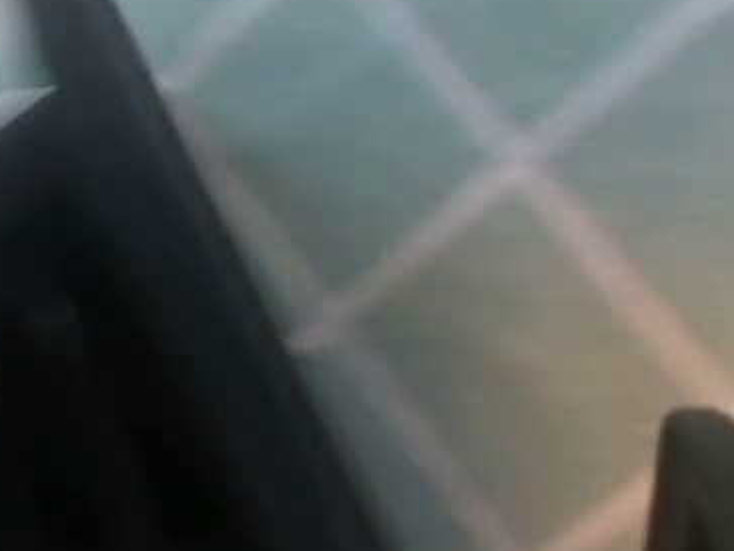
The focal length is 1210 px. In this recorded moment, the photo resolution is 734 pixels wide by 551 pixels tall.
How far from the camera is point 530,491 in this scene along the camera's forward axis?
202mm

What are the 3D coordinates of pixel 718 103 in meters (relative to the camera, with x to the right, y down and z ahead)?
(0.054, -0.027, 0.193)

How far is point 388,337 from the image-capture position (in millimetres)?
210

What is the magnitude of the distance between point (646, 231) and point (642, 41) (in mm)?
30

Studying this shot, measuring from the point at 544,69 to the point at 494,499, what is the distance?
72 mm

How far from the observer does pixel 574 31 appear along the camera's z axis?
0.200 metres

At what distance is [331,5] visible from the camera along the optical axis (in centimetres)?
21.3

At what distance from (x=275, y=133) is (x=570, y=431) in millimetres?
73

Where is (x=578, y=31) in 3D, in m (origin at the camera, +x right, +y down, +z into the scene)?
(0.034, -0.040, 0.200)

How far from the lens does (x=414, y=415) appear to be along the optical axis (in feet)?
0.684

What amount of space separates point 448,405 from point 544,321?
2.2 centimetres

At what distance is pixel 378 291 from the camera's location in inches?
8.30

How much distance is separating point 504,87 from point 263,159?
4.5 centimetres

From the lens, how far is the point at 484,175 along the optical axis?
0.204 m

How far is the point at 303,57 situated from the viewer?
21.5 centimetres

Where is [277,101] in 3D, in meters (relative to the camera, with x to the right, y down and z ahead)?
(-0.016, -0.031, 0.217)

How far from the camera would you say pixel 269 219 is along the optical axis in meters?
0.218

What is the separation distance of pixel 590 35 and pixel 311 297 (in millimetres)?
64
